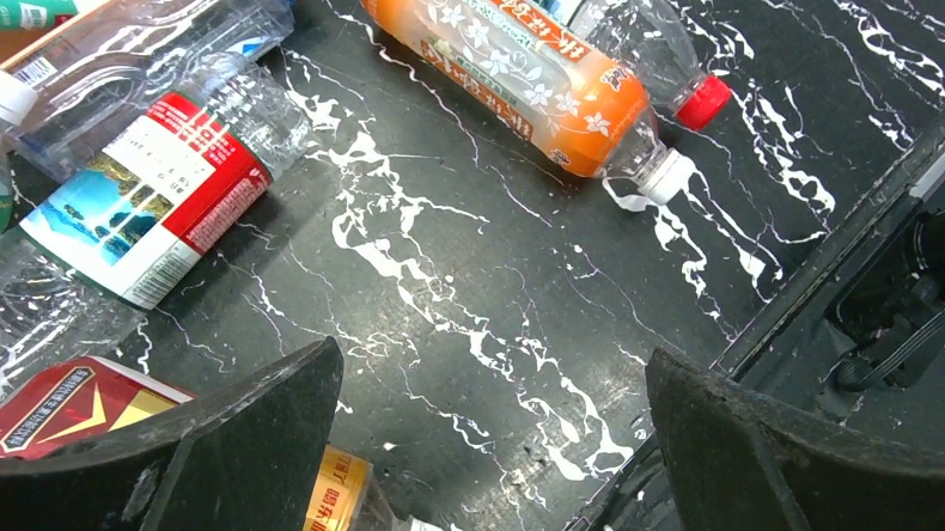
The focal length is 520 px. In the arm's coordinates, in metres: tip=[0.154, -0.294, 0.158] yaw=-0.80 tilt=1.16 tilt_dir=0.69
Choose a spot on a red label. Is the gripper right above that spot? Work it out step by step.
Red label: pixel (213, 208)
Where the gripper would land: (449, 396)
Offset right in the image ~ -0.119 m
Offset up in the image ~ 0.082 m
Image right, in the arm's axes = (cos(yaw), sin(yaw)) = (cos(-0.80), sin(-0.80)) = (0.697, -0.717)
Image up, in the arm's axes = (-sin(yaw), cos(yaw)) = (0.717, 0.697)
Move = offset right * image right + offset up * image up = -0.119 * (0.697, -0.717) + 0.082 * (0.717, 0.697) = (-0.024, 0.142) m
Goal = tip + move = (0.154, -0.294) + (-0.024, 0.142) = (0.130, -0.152) m
Length of the move = sqrt((-0.024)**2 + 0.142**2) = 0.144 m
Lined up (within 0.02 m)? 0.144 >= 0.02, so no
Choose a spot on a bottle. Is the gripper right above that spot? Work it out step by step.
Bottle: pixel (114, 238)
Where the gripper would land: (449, 396)
Offset right in the image ~ -0.151 m
Offset up in the image ~ 0.059 m
Image right, in the arm's axes = (cos(yaw), sin(yaw)) = (cos(-0.80), sin(-0.80)) = (0.697, -0.717)
Image up, in the arm's axes = (-sin(yaw), cos(yaw)) = (0.717, 0.697)
Move = offset right * image right + offset up * image up = -0.151 * (0.697, -0.717) + 0.059 * (0.717, 0.697) = (-0.063, 0.149) m
Goal = tip + move = (0.154, -0.294) + (-0.063, 0.149) = (0.091, -0.145) m
Length of the move = sqrt((-0.063)**2 + 0.149**2) = 0.162 m
Lined up (within 0.02 m)? 0.162 >= 0.02, so no
